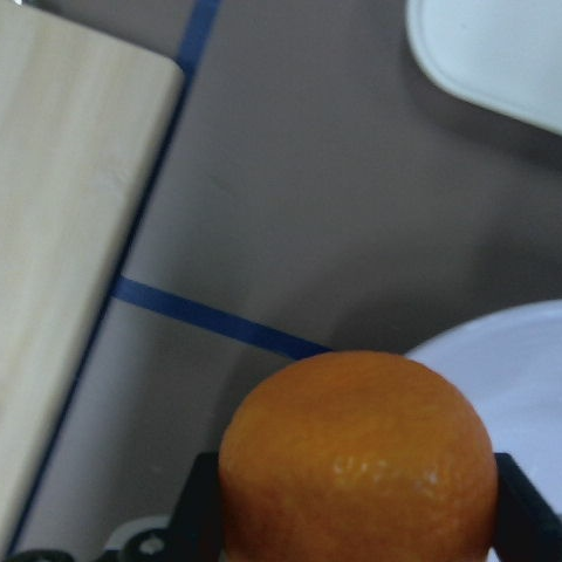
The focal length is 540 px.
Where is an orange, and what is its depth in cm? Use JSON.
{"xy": [357, 457], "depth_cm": 12.4}
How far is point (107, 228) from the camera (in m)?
0.228
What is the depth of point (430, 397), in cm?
13.5
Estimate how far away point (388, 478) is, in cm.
12.1
